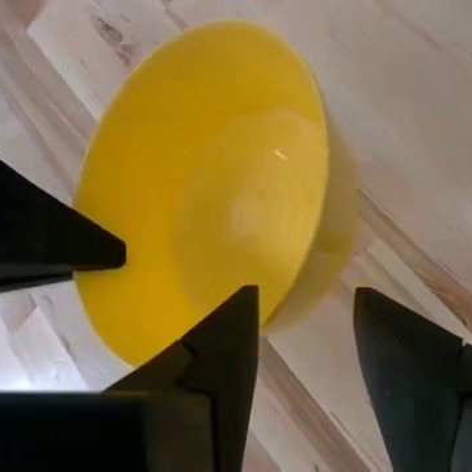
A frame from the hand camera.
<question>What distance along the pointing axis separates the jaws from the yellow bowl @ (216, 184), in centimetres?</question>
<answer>Approx. 7.8 cm.</answer>
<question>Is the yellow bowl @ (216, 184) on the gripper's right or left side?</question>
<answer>The answer is left.</answer>
